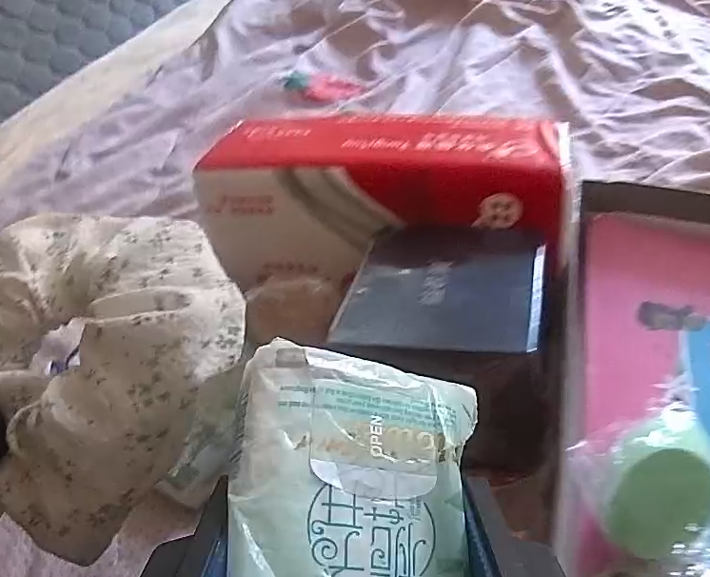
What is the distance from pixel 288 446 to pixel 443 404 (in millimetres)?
35

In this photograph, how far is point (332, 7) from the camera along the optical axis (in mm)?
639

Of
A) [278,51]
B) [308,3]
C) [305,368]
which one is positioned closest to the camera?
[305,368]

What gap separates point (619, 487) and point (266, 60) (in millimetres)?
543

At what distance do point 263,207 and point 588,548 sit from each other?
0.666 ft

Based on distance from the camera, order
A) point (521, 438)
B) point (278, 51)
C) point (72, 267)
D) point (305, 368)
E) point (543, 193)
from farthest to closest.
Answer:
1. point (278, 51)
2. point (543, 193)
3. point (521, 438)
4. point (72, 267)
5. point (305, 368)

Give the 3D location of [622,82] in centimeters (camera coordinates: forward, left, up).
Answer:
(46.5, -23.7, 18.8)

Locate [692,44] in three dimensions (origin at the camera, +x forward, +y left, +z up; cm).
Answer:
(51.1, -35.4, 26.7)

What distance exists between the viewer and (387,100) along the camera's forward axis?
1.574ft

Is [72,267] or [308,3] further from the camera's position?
[308,3]

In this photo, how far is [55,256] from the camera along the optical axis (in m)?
0.149

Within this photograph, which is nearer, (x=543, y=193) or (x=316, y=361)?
(x=316, y=361)

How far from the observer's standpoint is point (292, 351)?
11.7 cm

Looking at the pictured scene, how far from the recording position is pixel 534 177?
0.232 metres

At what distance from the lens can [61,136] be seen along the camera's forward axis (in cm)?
53.0

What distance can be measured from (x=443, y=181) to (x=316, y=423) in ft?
0.528

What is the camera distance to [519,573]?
83 mm

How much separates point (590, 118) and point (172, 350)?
392mm

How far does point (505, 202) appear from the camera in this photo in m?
0.238

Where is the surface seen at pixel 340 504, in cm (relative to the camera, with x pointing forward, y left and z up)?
(9.7, 0.3, -3.7)

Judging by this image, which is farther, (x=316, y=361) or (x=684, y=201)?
(x=684, y=201)

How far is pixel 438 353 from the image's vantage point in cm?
19.5

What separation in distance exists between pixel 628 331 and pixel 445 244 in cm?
9.7
